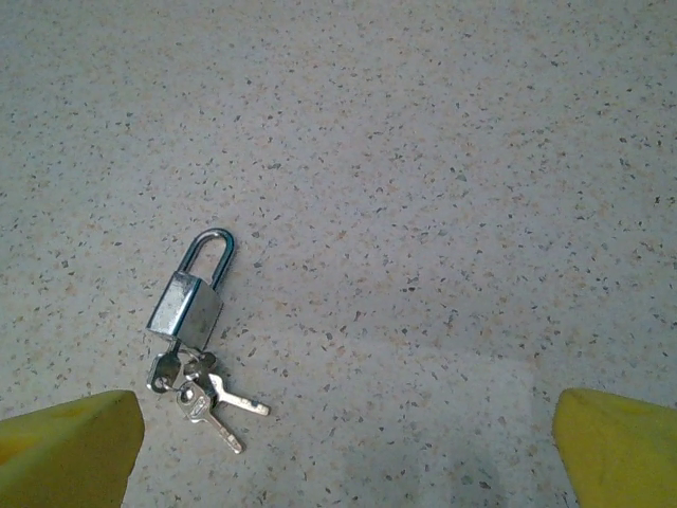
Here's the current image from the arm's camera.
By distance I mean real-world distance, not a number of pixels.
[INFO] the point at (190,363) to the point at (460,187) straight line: 0.155 m
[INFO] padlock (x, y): (190,302)
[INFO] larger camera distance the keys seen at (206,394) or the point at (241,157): The point at (241,157)
